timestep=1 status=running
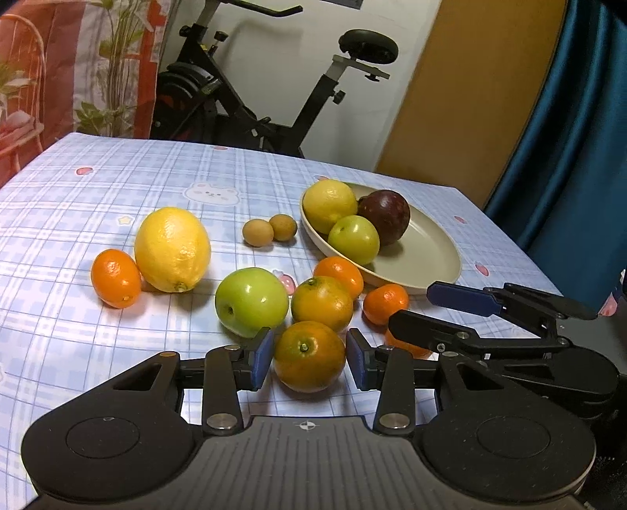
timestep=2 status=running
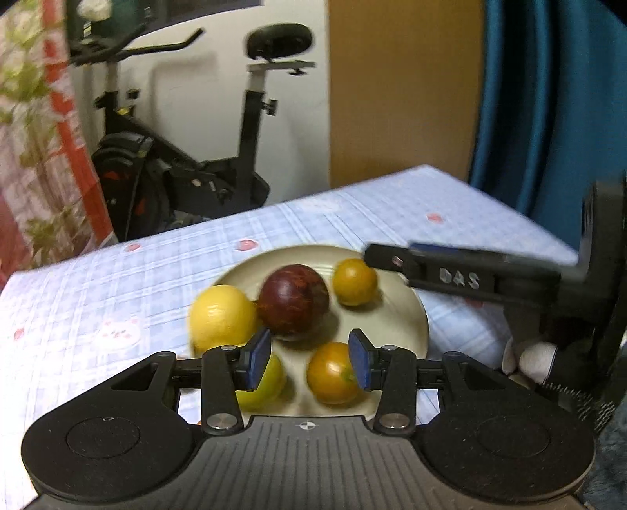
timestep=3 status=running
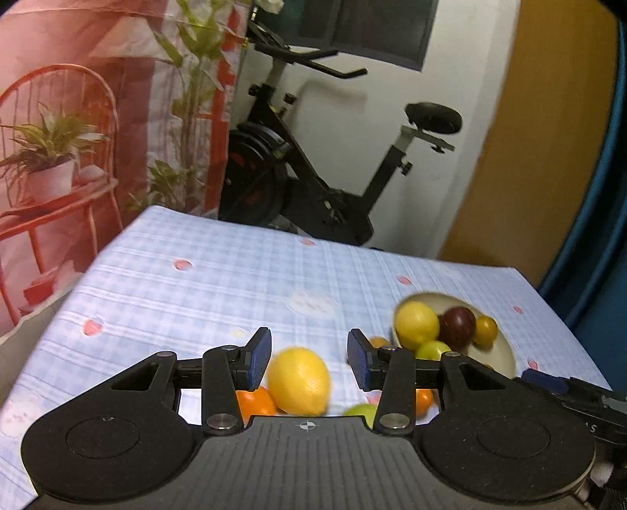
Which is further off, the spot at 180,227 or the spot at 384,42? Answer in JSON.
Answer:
{"answer": "spot at 384,42"}
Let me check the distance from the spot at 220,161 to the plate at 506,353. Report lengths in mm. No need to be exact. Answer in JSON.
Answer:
{"answer_mm": 1070}
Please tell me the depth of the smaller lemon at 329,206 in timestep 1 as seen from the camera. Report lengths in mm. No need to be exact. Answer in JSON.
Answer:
{"answer_mm": 268}
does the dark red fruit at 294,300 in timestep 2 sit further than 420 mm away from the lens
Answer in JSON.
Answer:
{"answer": false}
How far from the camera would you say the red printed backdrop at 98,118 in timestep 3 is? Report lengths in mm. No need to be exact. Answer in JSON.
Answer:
{"answer_mm": 519}
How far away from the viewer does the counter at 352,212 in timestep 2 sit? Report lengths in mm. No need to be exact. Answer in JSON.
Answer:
{"answer_mm": 403}
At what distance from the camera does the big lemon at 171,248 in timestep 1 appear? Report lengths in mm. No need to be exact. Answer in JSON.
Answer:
{"answer_mm": 167}
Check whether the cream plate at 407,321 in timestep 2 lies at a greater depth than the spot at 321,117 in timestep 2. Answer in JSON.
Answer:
{"answer": false}
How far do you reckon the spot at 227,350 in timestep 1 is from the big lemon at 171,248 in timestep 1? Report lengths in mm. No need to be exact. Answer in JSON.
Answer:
{"answer_mm": 94}
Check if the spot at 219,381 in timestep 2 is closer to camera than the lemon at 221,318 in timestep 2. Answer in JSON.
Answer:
{"answer": true}
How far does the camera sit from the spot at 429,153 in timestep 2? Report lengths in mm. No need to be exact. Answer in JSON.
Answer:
{"answer_mm": 540}
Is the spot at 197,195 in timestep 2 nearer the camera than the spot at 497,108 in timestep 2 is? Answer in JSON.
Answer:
{"answer": false}
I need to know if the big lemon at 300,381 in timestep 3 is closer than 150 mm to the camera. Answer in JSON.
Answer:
{"answer": false}
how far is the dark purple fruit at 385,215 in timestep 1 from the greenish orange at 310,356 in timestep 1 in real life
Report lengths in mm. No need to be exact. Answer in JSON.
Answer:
{"answer_mm": 184}
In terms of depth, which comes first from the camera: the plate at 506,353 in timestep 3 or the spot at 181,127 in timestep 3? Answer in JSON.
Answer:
{"answer": "plate at 506,353 in timestep 3"}
